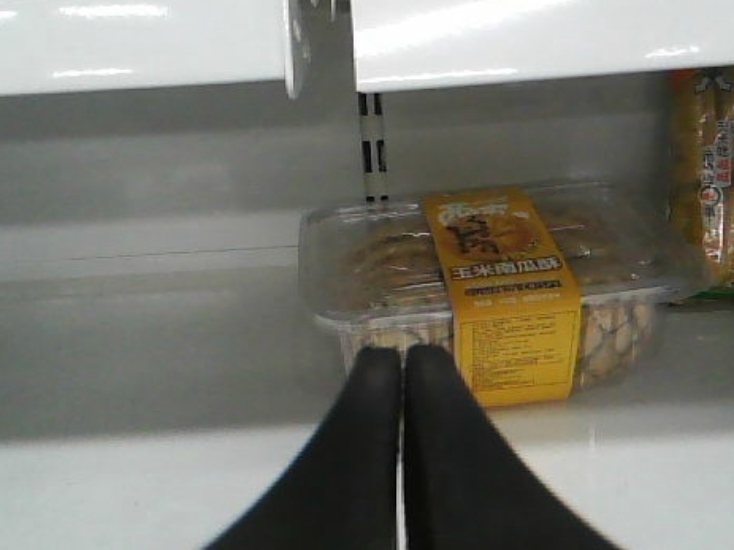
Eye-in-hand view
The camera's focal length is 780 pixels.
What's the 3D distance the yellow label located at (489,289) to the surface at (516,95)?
21.3 centimeters
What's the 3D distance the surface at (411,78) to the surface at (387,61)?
0.8 centimeters
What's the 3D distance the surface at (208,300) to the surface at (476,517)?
57.6 centimeters
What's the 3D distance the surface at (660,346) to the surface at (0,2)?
44.8 centimeters
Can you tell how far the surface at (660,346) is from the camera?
53.1 centimeters
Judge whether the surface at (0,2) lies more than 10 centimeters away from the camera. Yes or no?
yes
